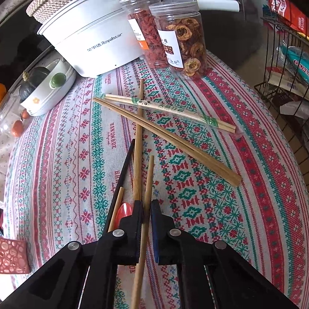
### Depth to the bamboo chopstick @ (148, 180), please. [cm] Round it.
14cm or so.

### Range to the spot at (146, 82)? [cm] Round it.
Estimated at 21cm.

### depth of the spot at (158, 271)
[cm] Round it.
10cm from the camera.

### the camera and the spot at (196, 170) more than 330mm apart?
No.

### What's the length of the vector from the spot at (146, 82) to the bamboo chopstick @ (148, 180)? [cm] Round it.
I get 16cm.

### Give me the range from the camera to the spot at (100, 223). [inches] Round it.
Roughly 5in from the viewpoint.

